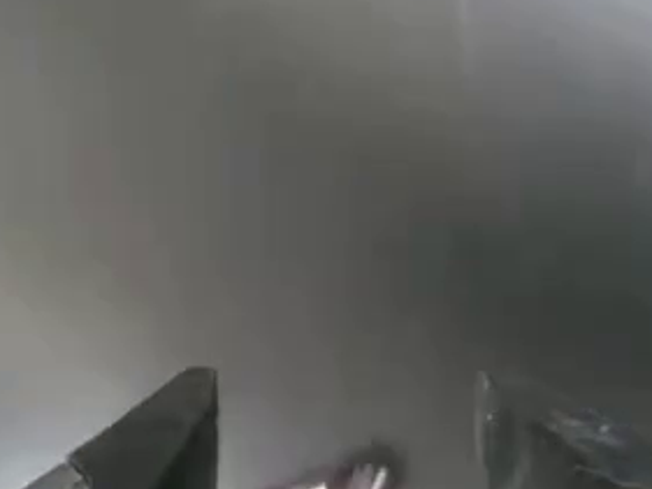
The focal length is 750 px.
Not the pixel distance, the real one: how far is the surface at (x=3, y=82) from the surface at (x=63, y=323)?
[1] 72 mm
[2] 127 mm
1

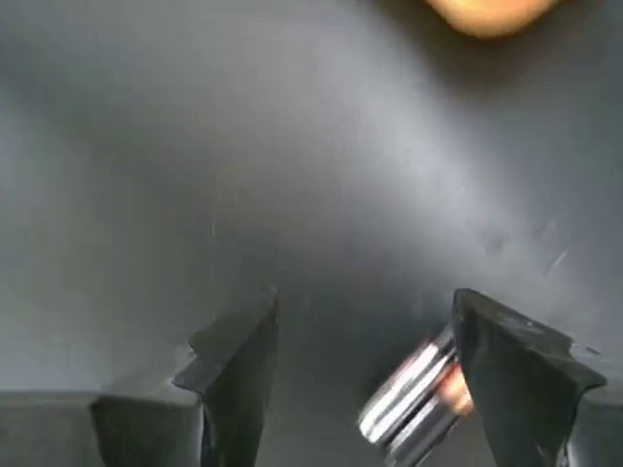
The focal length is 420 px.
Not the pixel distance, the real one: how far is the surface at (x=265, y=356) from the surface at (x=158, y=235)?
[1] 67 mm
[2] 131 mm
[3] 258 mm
2

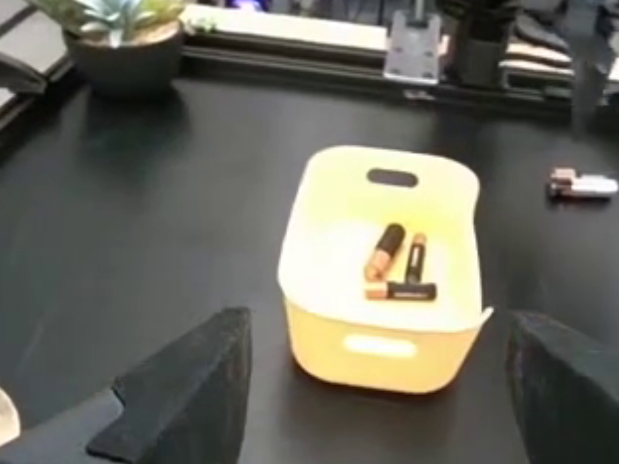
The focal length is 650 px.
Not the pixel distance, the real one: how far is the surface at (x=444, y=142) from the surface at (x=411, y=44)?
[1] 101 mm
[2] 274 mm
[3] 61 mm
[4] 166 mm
4

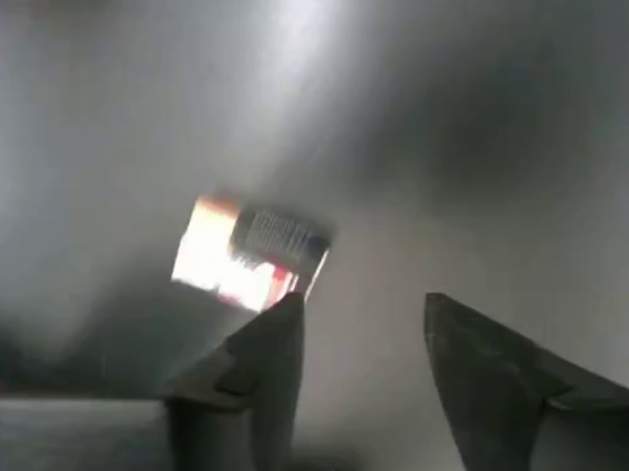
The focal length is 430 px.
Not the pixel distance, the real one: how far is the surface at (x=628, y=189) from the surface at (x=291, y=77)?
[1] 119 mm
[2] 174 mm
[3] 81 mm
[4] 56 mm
1

